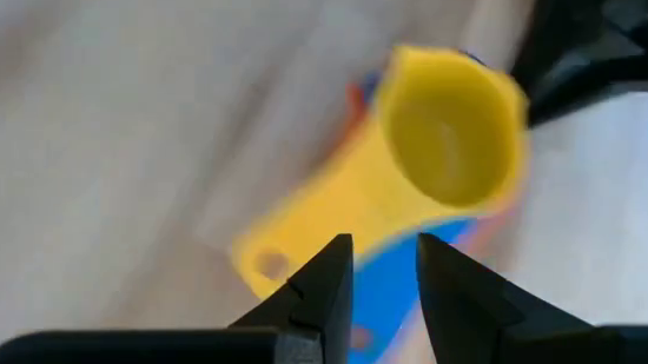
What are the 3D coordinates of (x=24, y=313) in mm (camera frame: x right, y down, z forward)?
(-114, 50, 153)

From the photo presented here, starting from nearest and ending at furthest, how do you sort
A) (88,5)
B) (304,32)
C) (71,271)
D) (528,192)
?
(71,271), (88,5), (304,32), (528,192)

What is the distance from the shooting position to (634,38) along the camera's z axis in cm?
15.3

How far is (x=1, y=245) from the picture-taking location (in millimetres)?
157

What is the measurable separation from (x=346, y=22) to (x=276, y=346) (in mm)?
229

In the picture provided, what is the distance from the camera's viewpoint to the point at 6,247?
15.7cm

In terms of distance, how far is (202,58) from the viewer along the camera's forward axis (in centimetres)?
20.0

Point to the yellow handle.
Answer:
(292, 236)

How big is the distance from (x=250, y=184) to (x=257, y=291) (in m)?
0.051

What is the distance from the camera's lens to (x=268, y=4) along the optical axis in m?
0.220

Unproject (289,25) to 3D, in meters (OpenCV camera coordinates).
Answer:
(-0.019, -0.090, 0.221)

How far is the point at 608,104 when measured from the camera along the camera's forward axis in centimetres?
29.4

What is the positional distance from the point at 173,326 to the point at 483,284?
0.462 feet

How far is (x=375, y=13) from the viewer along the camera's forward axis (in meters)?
0.242

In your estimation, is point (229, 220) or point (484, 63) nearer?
point (229, 220)

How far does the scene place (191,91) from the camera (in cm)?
19.4

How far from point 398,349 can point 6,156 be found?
0.196 m
